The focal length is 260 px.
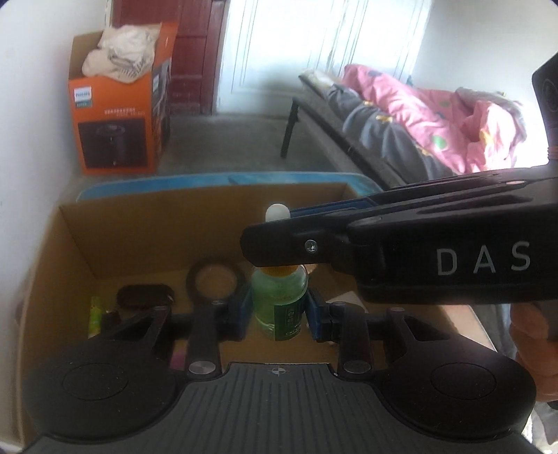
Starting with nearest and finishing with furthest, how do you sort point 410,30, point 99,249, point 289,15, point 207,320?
point 207,320
point 99,249
point 289,15
point 410,30

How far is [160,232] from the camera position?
0.784 feet

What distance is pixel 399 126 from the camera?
26.31 inches

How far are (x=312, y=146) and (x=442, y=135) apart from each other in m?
1.04

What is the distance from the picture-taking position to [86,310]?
199 mm

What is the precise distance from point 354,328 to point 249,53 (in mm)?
1923

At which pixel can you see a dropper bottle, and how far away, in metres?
(279, 300), 0.113 metres

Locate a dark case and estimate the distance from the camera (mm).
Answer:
(145, 295), 236 mm

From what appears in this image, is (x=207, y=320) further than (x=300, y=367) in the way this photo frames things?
Yes

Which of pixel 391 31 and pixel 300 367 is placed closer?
pixel 300 367

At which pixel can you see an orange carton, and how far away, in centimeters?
(119, 115), 89.5 centimeters

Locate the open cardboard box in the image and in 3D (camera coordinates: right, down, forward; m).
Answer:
[70,244], at (-0.200, 0.014, 0.190)

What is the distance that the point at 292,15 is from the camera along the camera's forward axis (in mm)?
1354

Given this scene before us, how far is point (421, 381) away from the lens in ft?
0.16

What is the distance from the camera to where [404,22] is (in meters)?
1.47

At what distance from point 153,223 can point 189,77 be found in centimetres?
174.4

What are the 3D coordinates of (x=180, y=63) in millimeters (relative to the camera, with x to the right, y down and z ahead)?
(-679, -1133, 1424)

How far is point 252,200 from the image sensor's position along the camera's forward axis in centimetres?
25.3

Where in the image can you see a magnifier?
(215,279)

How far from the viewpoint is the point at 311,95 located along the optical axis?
1069 millimetres

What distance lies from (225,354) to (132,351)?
7.09 inches

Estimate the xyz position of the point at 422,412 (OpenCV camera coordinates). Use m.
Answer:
(0.031, 0.040, 0.041)
